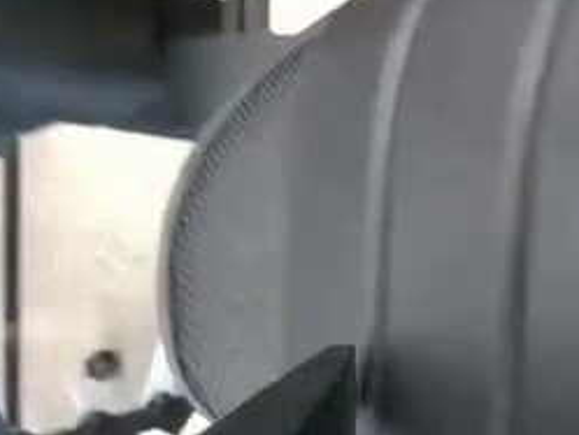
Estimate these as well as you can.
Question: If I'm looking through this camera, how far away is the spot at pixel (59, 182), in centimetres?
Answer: 173.9 cm.

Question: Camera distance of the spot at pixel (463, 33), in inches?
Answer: 3.7 in.

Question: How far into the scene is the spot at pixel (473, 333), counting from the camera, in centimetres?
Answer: 9.1 cm.

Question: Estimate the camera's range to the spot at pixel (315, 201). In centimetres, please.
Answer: 12.6 cm.

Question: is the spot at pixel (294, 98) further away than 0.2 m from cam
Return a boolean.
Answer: False

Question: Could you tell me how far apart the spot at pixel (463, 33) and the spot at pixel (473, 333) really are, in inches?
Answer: 1.5 in.

